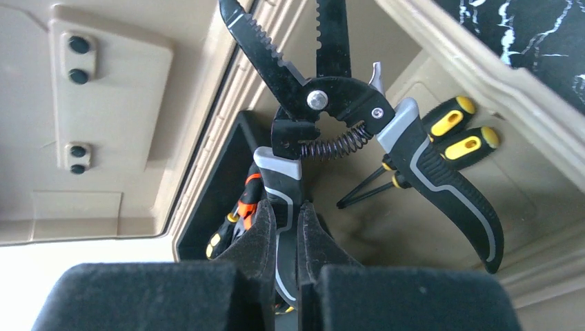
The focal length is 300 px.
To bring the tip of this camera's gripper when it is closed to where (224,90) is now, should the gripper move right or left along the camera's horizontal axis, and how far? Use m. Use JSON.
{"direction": "left", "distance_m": 0.061}

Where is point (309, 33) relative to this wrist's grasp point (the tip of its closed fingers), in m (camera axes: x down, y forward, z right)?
(-0.124, 0.083, 0.015)

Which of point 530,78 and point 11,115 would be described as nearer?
point 530,78

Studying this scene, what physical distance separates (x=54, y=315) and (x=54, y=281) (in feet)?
1.518

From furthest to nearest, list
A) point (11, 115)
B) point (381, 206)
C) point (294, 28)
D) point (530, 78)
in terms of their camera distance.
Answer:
point (381, 206), point (11, 115), point (294, 28), point (530, 78)

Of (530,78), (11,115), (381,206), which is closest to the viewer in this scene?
(530,78)

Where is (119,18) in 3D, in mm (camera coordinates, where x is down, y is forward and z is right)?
(-112, 221, -130)

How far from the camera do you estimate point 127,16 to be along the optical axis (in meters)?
0.220

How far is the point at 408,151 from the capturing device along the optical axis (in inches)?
4.89

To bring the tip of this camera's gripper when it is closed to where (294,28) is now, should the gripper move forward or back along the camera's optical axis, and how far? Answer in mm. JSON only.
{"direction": "forward", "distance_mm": 75}

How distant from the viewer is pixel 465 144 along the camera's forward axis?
254mm

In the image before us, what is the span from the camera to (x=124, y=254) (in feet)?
1.397

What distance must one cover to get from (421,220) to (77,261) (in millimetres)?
437

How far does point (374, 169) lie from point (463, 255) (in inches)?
5.00

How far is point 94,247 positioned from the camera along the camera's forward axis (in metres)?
0.409

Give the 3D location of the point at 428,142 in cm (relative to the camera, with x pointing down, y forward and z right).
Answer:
(-1.1, 12.2, 5.6)

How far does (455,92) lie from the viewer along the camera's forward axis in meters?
0.281

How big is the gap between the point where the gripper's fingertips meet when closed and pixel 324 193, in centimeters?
27.8

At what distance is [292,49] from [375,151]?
16.8 centimetres

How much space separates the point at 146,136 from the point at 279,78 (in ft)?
0.820

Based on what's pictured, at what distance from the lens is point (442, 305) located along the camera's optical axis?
0.030 m

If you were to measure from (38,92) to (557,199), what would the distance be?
0.427 metres

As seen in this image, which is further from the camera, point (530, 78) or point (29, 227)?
point (29, 227)

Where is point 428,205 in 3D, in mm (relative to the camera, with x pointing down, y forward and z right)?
(38, 311, 141)

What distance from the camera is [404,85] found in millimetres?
323

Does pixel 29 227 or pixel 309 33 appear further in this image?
pixel 29 227

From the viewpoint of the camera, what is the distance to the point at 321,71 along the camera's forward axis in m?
0.117
